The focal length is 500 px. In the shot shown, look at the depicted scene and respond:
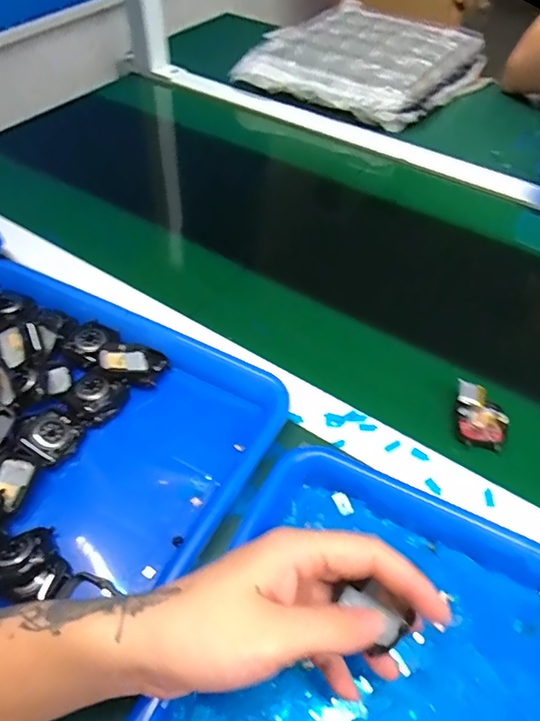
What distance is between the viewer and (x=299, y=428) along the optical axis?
15.79 inches

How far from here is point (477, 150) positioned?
703 millimetres

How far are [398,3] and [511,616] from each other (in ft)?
6.144

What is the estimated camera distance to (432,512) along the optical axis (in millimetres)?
333

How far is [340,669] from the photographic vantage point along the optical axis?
24.2 cm

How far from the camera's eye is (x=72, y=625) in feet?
0.688

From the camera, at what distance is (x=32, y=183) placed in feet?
2.681

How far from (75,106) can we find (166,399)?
0.590m

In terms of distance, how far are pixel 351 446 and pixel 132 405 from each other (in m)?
0.180

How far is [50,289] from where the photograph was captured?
46.2 centimetres

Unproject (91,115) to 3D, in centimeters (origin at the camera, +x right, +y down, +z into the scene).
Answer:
(-28.2, -38.0, 81.3)

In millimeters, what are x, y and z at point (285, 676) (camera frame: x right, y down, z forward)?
(9, 183, 275)

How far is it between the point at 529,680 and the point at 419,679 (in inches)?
2.64

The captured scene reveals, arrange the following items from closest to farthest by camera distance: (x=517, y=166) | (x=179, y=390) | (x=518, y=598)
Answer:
(x=518, y=598), (x=179, y=390), (x=517, y=166)

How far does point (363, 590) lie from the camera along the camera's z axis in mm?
257

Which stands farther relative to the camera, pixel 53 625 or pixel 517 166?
pixel 517 166

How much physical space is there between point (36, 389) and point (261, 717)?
0.922 feet

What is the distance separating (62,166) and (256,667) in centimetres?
84.5

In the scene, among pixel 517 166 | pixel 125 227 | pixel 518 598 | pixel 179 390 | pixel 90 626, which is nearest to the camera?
pixel 90 626

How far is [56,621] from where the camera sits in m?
0.213

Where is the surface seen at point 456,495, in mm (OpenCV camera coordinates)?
(137, 101, 367)

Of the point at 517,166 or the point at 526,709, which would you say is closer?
the point at 526,709

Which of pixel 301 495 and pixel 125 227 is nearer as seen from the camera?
pixel 301 495
